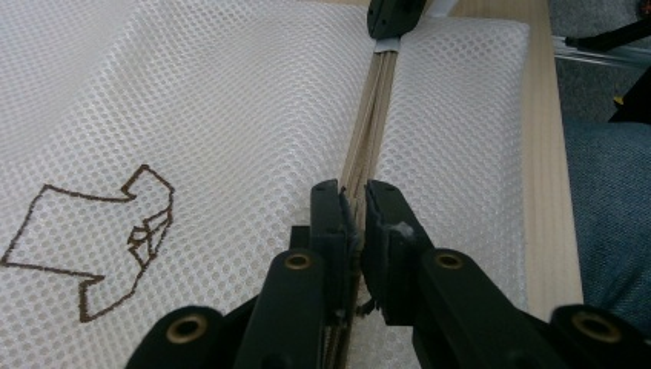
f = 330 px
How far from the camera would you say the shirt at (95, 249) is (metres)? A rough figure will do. 0.13
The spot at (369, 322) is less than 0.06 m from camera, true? No
